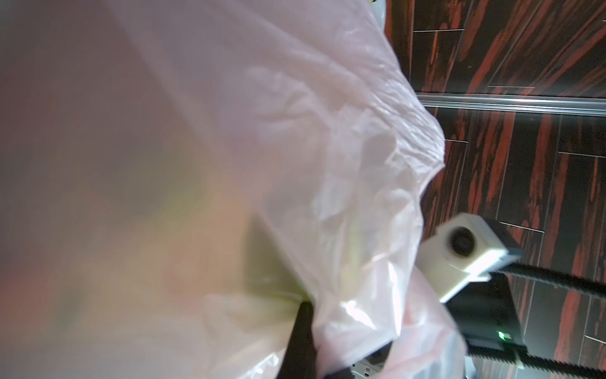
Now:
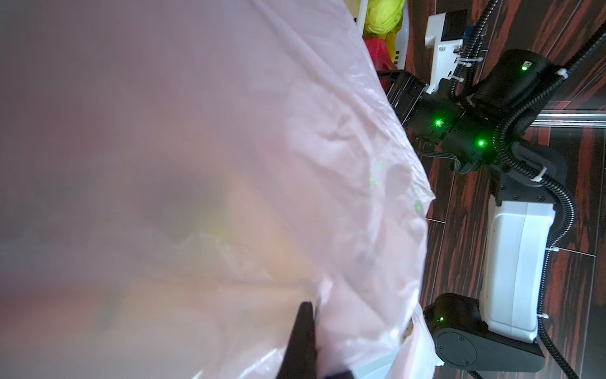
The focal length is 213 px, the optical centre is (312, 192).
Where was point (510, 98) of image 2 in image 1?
moved
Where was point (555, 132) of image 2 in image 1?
[519, 117]
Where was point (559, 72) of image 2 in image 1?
moved
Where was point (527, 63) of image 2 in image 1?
moved
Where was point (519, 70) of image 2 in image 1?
moved
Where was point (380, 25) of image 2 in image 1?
out of view
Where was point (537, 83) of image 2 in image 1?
moved
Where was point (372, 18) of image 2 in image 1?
out of view
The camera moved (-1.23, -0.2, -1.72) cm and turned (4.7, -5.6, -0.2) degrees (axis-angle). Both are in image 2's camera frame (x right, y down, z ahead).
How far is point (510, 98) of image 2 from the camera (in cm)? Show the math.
Same point in image 1: it moved, so can't triangulate
Depth by eye ≈ 24.0 cm
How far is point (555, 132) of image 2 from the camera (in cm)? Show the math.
Same point in image 1: (519, 117)
Lens distortion: small
Without the rotation = (519, 117) rotated by (-4.7, 5.6, 0.2) degrees = (558, 130)
Disparity in x = 558 - 555 = 3 px, too small to triangulate
Depth by eye ≈ 63.9 cm
